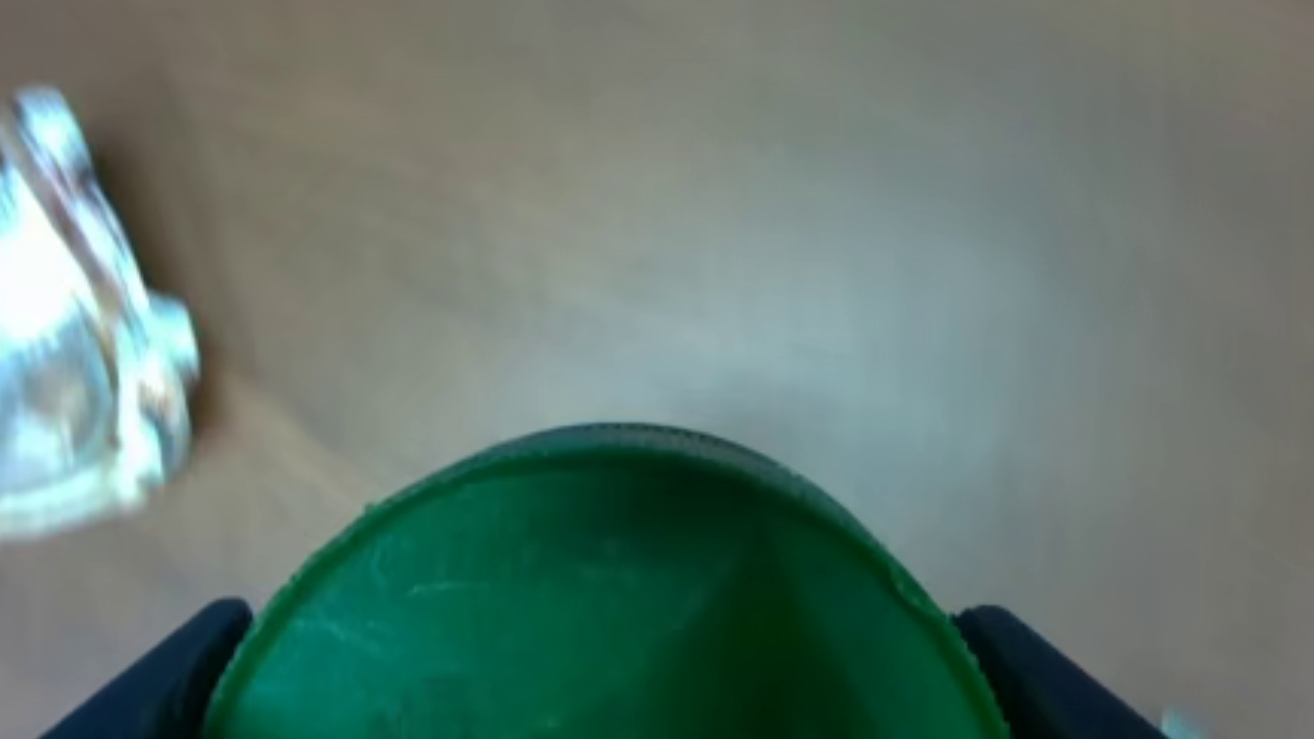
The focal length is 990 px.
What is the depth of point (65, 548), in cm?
39.4
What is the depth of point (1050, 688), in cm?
7.5
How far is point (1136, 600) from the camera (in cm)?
36.1
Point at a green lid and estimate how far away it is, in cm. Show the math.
Location: (606, 649)
Endpoints: (247, 637), (956, 637)
Size in pixels = 956 - 247 = 709 px
Real size ≈ 5.3 cm
Depth = focal length · real size / size in pixels = 990 · 5.3 / 709 = 7.4 cm
